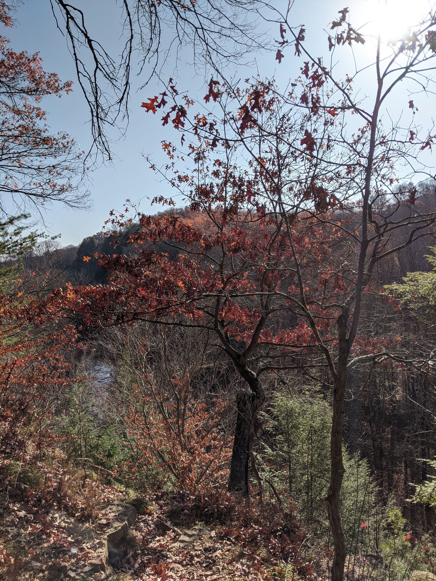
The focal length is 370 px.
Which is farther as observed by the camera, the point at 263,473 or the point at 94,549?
the point at 263,473

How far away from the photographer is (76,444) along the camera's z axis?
7.70 meters

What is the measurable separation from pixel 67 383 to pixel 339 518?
10.4m

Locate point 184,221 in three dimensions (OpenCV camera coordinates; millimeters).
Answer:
(-757, -1561, 8453)

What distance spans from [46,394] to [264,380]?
6942 millimetres

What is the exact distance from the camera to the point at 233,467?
702 cm

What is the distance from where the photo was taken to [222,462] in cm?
893

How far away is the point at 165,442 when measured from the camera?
9211 mm

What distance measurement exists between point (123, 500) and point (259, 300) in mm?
4800

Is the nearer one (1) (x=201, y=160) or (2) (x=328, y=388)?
(1) (x=201, y=160)

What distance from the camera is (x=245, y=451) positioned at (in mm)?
7086

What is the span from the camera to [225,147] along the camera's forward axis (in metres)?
4.86

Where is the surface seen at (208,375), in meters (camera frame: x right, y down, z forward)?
(-0.36, 3.28, 14.38)

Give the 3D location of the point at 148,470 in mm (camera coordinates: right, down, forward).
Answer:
(-1559, 4056, 8406)

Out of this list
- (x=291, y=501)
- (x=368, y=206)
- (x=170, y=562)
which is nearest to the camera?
(x=368, y=206)

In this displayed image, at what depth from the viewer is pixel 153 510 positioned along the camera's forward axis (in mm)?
5531

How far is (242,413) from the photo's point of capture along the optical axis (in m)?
7.14

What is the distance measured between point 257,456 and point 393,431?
13.9m

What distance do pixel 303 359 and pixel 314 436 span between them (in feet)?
7.09

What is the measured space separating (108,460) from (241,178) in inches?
297

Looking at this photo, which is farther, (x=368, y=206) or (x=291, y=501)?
(x=291, y=501)

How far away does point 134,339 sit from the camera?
973 centimetres

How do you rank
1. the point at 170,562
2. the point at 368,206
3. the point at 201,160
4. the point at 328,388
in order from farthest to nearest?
the point at 328,388 > the point at 201,160 > the point at 170,562 > the point at 368,206
